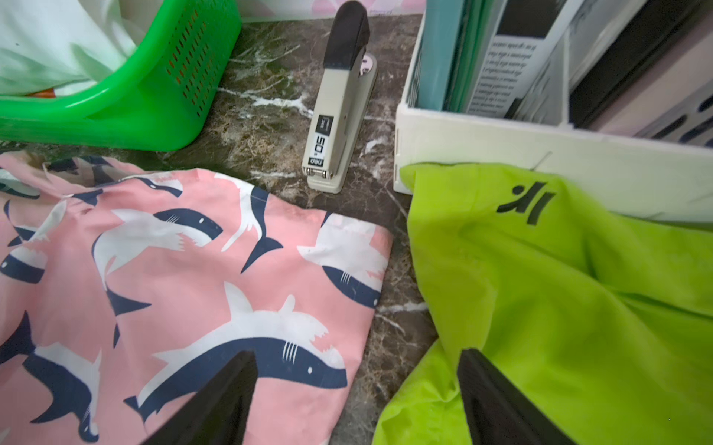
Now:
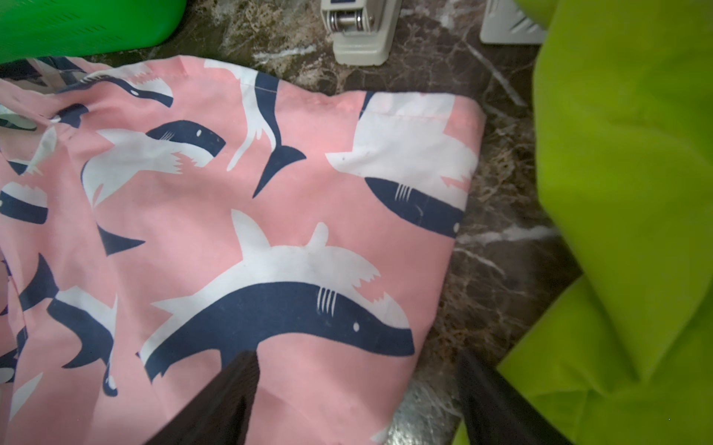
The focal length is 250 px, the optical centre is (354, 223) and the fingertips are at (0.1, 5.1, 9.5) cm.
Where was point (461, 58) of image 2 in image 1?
[383, 197]
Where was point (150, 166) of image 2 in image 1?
[158, 243]
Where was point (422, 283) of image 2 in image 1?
[354, 338]
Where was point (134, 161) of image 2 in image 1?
[144, 238]
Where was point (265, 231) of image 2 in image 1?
[249, 299]
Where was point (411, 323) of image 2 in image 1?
[346, 366]
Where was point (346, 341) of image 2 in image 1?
[302, 381]
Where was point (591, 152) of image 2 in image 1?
[434, 268]
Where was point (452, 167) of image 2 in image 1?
[373, 265]
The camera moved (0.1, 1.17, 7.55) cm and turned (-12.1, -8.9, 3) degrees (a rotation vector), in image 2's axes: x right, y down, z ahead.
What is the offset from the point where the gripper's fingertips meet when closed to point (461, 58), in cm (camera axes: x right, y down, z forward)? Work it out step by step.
Same point in image 1: (383, 197)
Lens distortion: small, but non-square pixels can throw off triangulation
Estimated depth ≈ 13.1 cm
Right of the camera ≈ 5.6 cm
Down from the camera ≈ -8.1 cm
From the fingertips = (right, down, depth) − fingertips = (5.6, -8.1, 13.1) − (0.1, 5.1, 9.5) = (5.5, -13.2, 3.6) cm
Between the fingers? no
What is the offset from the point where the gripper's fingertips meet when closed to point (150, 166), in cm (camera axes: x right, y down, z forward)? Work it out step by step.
Same point in image 1: (158, 243)
Lens distortion: small
With the camera's turn undone = (158, 243) rotated by (12.1, 8.9, -3) degrees = (214, 199)
Shift in x = 214 − 150 = 64 px
Pixels from centre = 214 − 354 = -140 px
Depth = (focal length × move right − pixels from centre × move ahead) / shift = (250 × 0.1 − (-140) × 7.55) / 64 = (25 − (-1057)) / 64 = 1082 / 64 = 16.9 cm
Right of the camera ≈ -13.8 cm
Down from the camera ≈ -3.6 cm
From the fingertips = (right, down, depth) − fingertips = (-13.8, -3.6, 16.9) − (0.1, 5.1, 9.5) = (-13.9, -8.7, 7.4) cm
Between the fingers? no
